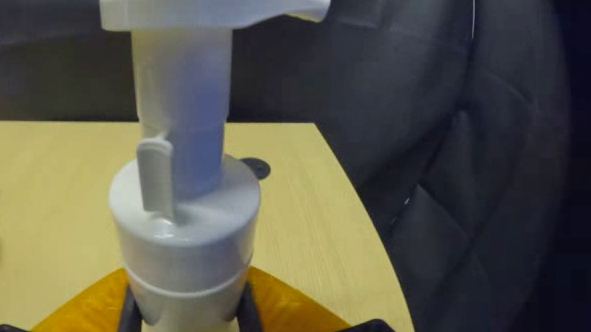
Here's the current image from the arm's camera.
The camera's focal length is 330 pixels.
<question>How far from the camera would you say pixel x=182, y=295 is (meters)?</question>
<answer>About 0.091 meters.</answer>
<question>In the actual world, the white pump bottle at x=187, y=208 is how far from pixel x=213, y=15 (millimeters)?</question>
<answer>About 57 millimeters.</answer>
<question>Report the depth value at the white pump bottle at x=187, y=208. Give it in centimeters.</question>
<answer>About 8.2 centimeters.</answer>
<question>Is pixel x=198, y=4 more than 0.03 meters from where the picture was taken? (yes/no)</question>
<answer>Yes.</answer>
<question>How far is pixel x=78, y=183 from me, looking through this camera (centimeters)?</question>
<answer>About 35.8 centimeters.</answer>
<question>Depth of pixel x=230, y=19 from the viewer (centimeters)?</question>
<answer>About 5.8 centimeters.</answer>
